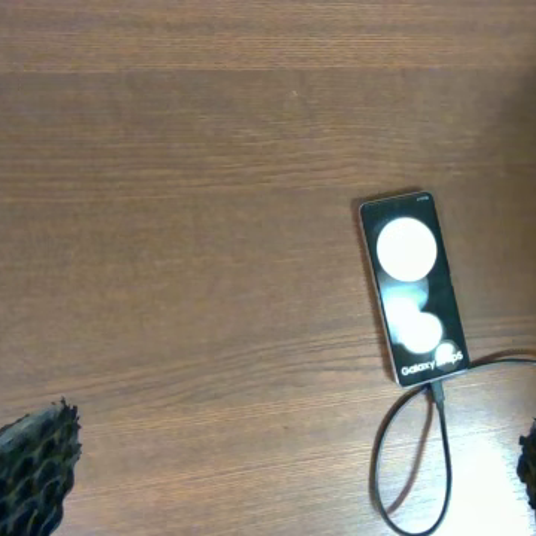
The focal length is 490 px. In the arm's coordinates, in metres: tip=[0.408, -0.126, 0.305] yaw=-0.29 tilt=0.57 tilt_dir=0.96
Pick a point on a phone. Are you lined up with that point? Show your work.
Phone: at (401, 218)
Going straight down, the gripper lands at: (232, 337)
Error right in the image ≈ 0.144 m
Error up in the image ≈ 0.106 m
Image right, in the arm's axes = (cos(yaw), sin(yaw)) = (cos(-0.29), sin(-0.29)) = (0.958, -0.286)
Image up, in the arm's axes = (-sin(yaw), cos(yaw)) = (0.286, 0.958)
Move = error right × image right + error up × image up = 0.144 × (0.958, -0.286) + 0.106 × (0.286, 0.958) = (0.168, 0.060) m
Goal = tip + move = (0.408, -0.126) + (0.168, 0.060) = (0.576, -0.066) m
Length of the move = √(0.168² + 0.060²) = 0.178 m
Lined up (within 0.02 m)? 0.178 ≥ 0.02, so no
